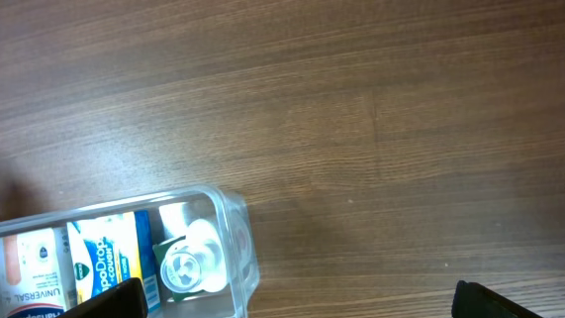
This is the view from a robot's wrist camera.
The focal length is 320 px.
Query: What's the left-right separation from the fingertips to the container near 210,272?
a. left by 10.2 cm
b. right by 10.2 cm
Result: a.
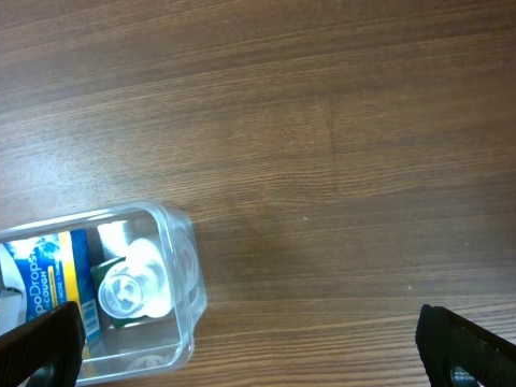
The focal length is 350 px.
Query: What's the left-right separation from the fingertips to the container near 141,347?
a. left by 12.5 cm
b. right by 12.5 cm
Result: a.
